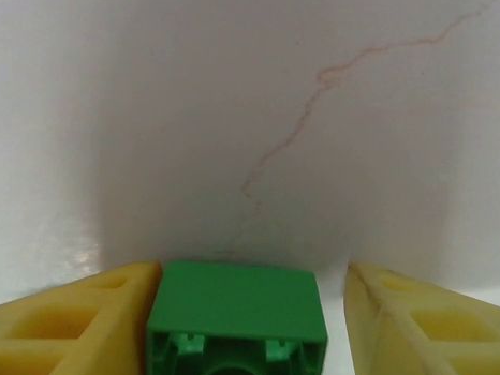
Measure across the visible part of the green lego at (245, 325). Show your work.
Real span ≈ 3.1 cm
Edge pixels: (147, 325), (324, 325)
Span in the image = 324 - 147 = 177 px
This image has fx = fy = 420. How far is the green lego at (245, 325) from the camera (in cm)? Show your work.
Distance from the camera = focal length × real span / span in the image = 420 × 3.1 / 177 = 7.4 cm
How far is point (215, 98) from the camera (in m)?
0.081
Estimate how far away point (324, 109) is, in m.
0.081
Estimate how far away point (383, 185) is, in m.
0.086
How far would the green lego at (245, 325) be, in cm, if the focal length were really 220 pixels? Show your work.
Distance from the camera = focal length × real span / span in the image = 220 × 3.1 / 177 = 3.9 cm
